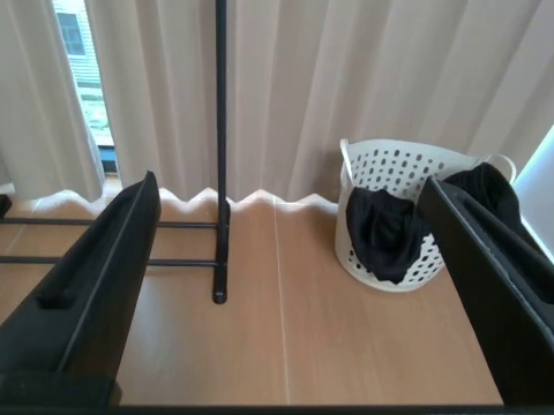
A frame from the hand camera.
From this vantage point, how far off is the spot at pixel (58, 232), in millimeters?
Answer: About 1198mm
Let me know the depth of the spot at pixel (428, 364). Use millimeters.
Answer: About 995mm
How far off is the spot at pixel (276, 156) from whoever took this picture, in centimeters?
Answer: About 127.6cm
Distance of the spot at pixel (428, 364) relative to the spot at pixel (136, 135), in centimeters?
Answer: About 106.5cm
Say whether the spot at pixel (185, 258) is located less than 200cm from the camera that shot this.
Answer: Yes
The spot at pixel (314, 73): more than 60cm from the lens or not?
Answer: Yes
